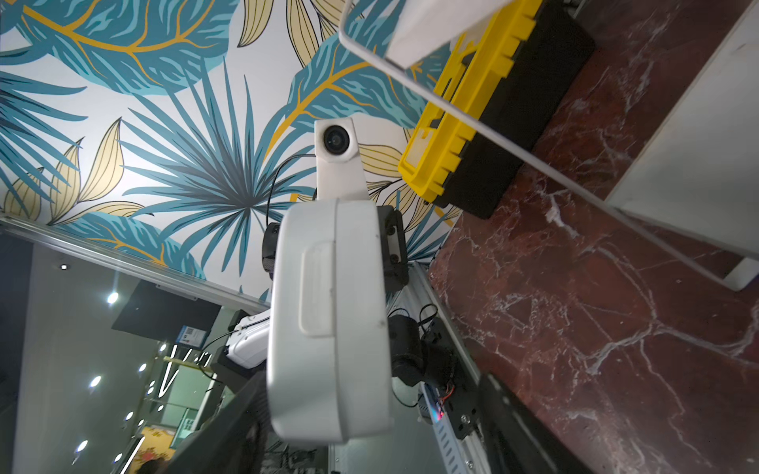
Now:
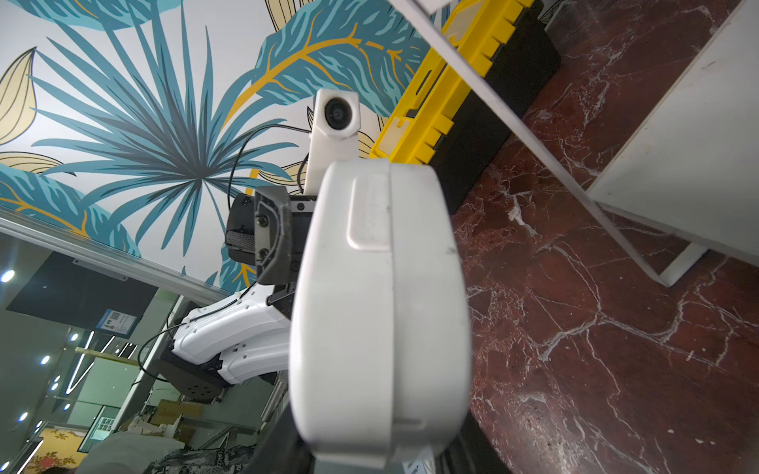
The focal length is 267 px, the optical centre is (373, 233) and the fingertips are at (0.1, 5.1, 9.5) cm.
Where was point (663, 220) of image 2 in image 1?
[689, 227]
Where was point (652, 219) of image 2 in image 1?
[678, 226]
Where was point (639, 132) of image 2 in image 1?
[662, 129]
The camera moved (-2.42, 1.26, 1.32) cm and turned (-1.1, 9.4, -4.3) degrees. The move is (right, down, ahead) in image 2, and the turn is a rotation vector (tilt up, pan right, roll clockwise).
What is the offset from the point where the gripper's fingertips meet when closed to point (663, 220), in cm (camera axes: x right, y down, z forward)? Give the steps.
Same point in image 1: (689, 227)
Lens distortion: small
Without the rotation = (689, 227) rotated by (1.1, -9.4, 4.3) degrees = (600, 242)
Shift in x = 600 − 663 = -63 px
Pixels from centre = 600 − 373 = 227 px
Depth = (focal length × move right − pixels from centre × move ahead) ÷ shift = (267 × (-2.42) − 227 × 1.32) ÷ (-63) = (-646.14 − 299.64) ÷ (-63) = -945.78 ÷ (-63) = 15.0 cm
Right of the camera = (x − centre x) × depth ÷ focal length = (663 − 373) × 15.0 ÷ 267 = 16.3 cm
Down from the camera = (y − centre y) × depth ÷ focal length = (220 − 233) × 15.0 ÷ 267 = -0.7 cm
Offset = (right, down, depth) − fingertips = (16.3, -0.7, 15.0) − (0.1, 5.1, 9.5) = (16.2, -5.8, 5.5) cm
Between the fingers? no
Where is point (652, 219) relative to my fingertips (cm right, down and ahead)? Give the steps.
Same point in image 1: (678, 226)
Lens distortion: small
Without the rotation = (678, 226) rotated by (1.1, -9.4, 4.3) degrees = (592, 240)
Shift in x = 592 − 652 = -60 px
Pixels from centre = 592 − 373 = 219 px
Depth = (focal length × move right − pixels from centre × move ahead) ÷ shift = (267 × (-2.42) − 219 × 1.32) ÷ (-60) = (-646.14 − 289.08) ÷ (-60) = -935.22 ÷ (-60) = 15.6 cm
Right of the camera = (x − centre x) × depth ÷ focal length = (652 − 373) × 15.6 ÷ 267 = 16.3 cm
Down from the camera = (y − centre y) × depth ÷ focal length = (219 − 233) × 15.6 ÷ 267 = -0.8 cm
Offset = (right, down, depth) − fingertips = (16.3, -0.8, 15.6) − (0.1, 5.1, 9.5) = (16.2, -5.9, 6.1) cm
Between the fingers? no
